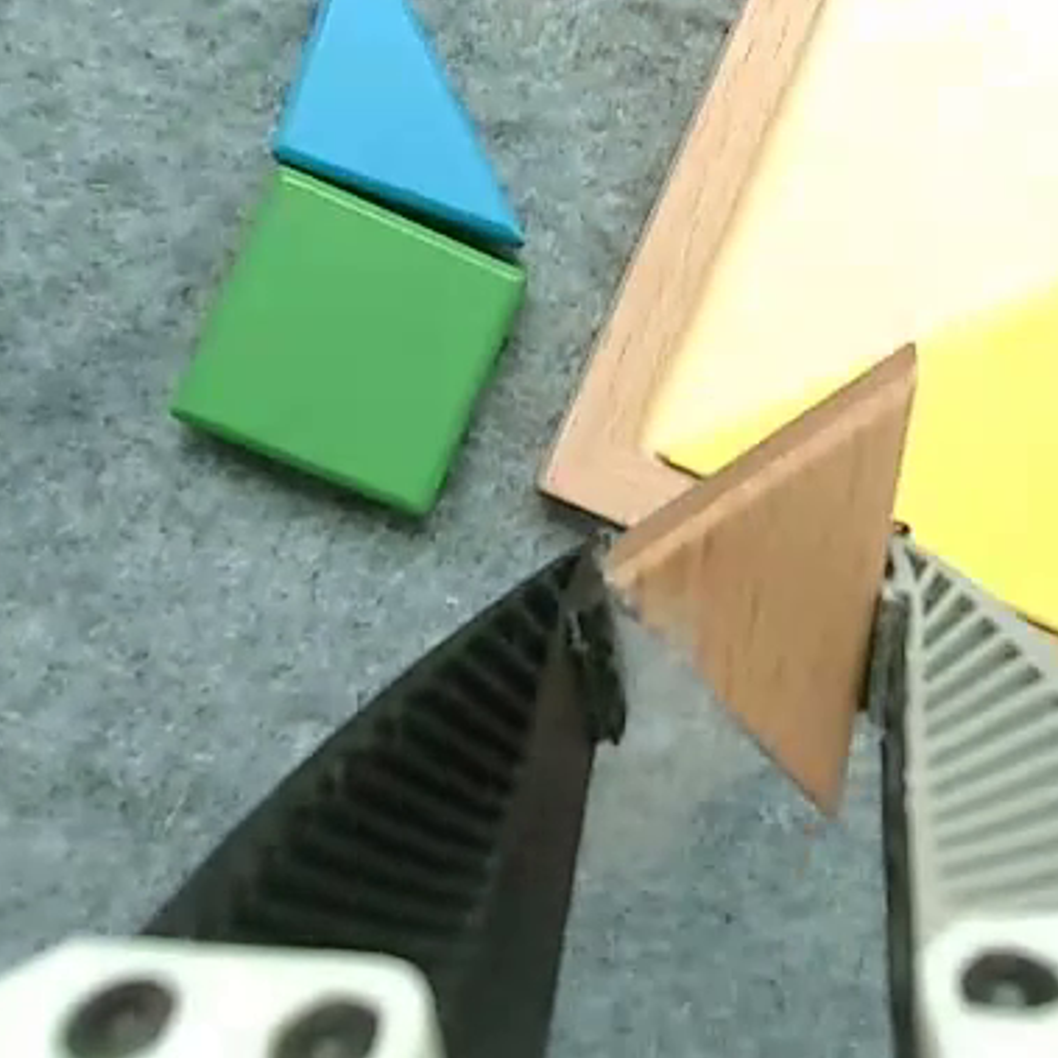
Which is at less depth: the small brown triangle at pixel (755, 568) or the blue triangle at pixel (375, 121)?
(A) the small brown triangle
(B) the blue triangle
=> A
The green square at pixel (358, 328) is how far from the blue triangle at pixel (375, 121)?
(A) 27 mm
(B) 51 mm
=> A
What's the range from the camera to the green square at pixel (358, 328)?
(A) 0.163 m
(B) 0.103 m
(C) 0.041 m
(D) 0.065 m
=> A
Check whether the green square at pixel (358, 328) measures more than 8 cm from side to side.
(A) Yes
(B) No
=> B
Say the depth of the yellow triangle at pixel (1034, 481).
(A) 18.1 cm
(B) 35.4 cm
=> A
